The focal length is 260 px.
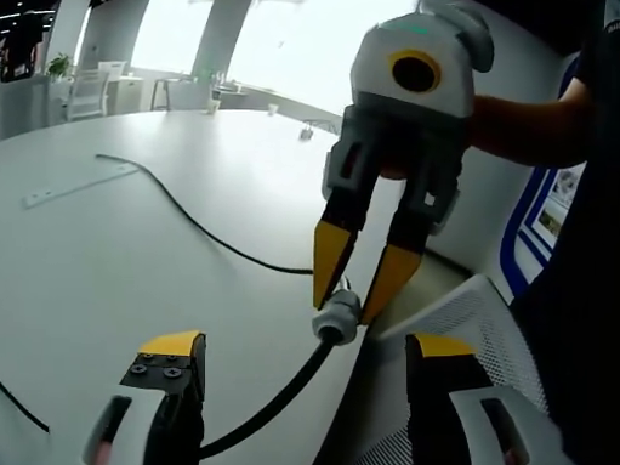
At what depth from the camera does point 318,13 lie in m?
2.022

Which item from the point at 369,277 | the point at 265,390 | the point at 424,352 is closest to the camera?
the point at 424,352

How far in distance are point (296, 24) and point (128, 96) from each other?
2.394 metres

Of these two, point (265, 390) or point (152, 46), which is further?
point (152, 46)

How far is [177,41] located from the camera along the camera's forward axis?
2.688 metres

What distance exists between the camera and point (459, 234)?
223.0 centimetres

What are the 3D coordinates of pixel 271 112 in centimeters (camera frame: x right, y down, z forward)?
(-30.8, -95.7, 187.6)

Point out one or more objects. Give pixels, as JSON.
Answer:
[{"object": "black cable", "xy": [269, 409]}]

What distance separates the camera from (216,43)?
8.246 feet

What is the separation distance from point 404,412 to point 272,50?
10.398ft

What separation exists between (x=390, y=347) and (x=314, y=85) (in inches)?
105.14

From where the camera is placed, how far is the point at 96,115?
192.6 centimetres

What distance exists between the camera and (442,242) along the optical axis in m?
2.338

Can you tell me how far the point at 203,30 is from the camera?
2.500 meters

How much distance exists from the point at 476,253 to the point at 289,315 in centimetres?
253.6

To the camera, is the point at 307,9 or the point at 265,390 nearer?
the point at 265,390

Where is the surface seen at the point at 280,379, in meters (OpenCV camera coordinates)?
(-0.030, 0.156, 0.240)

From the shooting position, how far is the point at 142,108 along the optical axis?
2819mm
